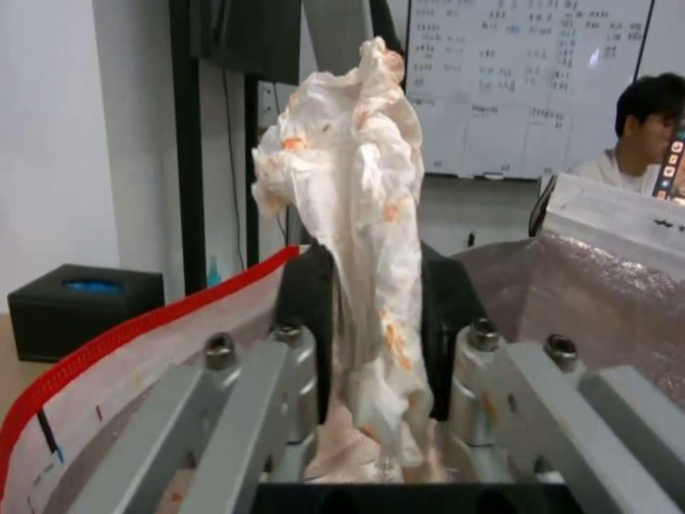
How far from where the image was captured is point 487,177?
261.6 centimetres

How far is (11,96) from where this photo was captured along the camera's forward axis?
2.063 ft

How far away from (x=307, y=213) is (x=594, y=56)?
10.275 ft

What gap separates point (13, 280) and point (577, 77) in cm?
312.8

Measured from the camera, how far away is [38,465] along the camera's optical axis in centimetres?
14.4

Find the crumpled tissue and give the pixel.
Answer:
[357, 213]

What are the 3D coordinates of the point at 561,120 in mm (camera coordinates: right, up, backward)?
(1618, 765, -2558)

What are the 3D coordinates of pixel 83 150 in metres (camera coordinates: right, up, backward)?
(-0.496, 0.152, -0.651)

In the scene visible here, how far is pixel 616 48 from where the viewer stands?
2.443 m

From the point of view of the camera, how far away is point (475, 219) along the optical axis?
2855 millimetres

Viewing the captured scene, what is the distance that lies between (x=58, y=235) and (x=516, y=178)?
275.2cm

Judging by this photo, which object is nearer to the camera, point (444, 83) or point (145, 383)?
point (145, 383)

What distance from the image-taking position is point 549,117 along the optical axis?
2.551 m

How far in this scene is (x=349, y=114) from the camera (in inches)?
4.99

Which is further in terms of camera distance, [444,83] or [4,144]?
[444,83]

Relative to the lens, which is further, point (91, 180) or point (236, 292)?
point (91, 180)

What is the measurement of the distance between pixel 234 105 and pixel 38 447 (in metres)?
1.134

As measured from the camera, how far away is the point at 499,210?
111.48 inches
